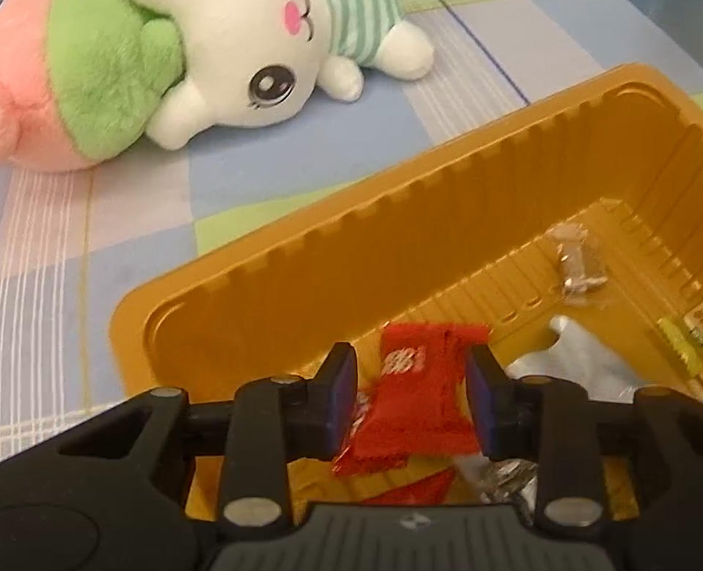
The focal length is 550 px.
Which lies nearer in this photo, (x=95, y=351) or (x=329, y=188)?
(x=95, y=351)

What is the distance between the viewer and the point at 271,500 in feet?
0.224

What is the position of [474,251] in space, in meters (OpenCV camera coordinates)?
(0.057, -0.015, 0.249)

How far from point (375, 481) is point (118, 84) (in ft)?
0.796

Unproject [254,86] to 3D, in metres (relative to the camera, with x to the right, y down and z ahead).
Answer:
(-0.058, -0.112, 0.298)

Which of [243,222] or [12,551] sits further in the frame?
[243,222]

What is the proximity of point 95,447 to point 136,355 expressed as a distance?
0.105m

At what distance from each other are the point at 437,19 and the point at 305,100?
0.149 m

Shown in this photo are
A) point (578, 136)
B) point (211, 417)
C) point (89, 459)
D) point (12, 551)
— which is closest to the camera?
point (12, 551)

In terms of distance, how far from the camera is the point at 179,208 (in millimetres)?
311

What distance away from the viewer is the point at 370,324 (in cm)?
24.7

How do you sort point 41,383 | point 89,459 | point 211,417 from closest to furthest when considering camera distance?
point 89,459 → point 211,417 → point 41,383

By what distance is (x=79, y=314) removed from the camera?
27.8 cm

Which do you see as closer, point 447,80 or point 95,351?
point 95,351

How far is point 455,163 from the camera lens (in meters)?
0.211

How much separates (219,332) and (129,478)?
5.62 inches

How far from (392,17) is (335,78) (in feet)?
0.193

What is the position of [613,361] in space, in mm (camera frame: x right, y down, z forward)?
(105, 33, 204)

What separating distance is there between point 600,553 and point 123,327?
0.176 metres

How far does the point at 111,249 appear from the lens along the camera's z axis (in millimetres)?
300

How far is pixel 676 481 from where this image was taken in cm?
6.1

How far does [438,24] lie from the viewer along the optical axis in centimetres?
39.2

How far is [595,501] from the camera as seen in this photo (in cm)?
6.2
